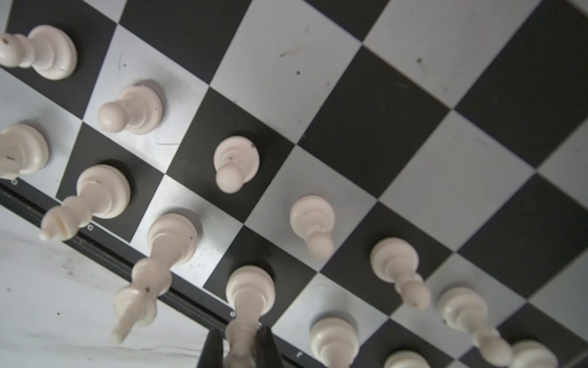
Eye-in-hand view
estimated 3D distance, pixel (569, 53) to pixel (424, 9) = 4 centimetres
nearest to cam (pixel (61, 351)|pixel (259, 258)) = pixel (259, 258)
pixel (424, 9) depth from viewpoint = 9 centimetres
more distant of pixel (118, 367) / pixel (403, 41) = pixel (118, 367)
